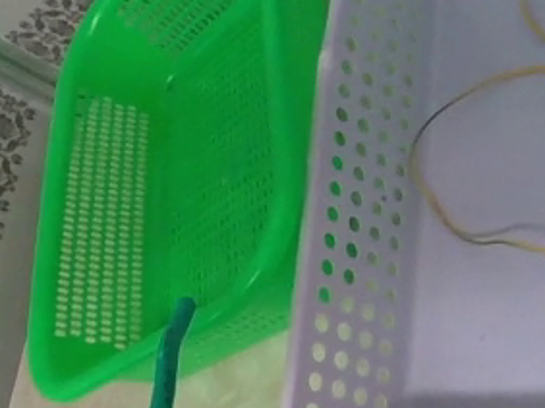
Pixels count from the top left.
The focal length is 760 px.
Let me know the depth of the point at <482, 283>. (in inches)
approx. 15.7in
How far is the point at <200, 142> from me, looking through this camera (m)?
approx. 0.648m
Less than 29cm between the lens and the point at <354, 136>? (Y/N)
N
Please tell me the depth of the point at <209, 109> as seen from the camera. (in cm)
approx. 65.5cm
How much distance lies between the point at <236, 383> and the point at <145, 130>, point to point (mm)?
approx. 284mm
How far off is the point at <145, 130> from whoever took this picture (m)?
approx. 0.695m
